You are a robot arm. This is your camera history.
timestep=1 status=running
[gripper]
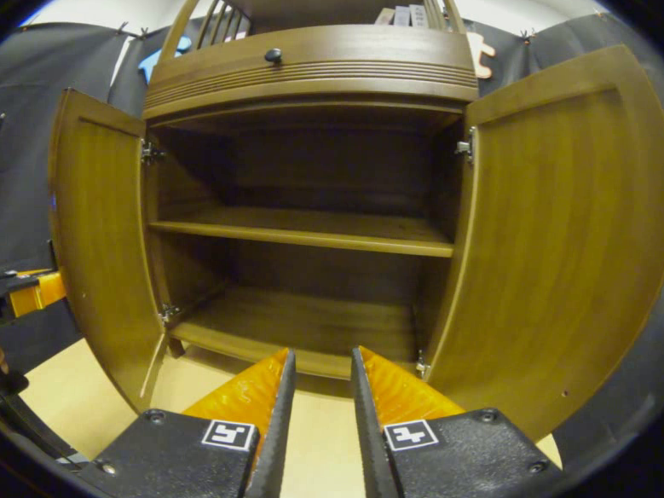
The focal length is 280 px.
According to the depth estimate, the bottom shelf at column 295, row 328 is 61 centimeters from the camera.
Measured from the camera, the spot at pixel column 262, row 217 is 53 centimeters away.
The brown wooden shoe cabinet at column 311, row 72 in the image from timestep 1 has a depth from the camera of 31 centimeters.
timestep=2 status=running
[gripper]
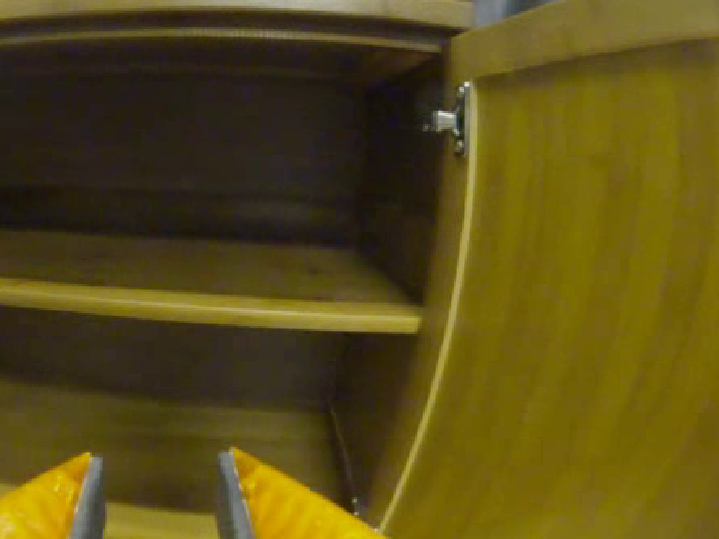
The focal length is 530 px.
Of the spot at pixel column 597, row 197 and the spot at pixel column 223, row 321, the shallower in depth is the spot at pixel column 597, row 197.
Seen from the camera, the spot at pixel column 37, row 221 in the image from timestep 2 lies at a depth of 57 centimeters.
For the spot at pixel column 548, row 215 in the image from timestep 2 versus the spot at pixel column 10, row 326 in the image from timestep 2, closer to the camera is the spot at pixel column 548, row 215 in the image from timestep 2.
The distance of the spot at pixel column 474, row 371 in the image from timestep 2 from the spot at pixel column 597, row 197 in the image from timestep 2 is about 15 centimeters.
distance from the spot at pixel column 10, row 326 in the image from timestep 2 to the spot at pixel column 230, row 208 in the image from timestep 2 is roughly 38 centimeters
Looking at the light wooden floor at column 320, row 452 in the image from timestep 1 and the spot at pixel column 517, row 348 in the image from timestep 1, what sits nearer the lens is the spot at pixel column 517, row 348 in the image from timestep 1.
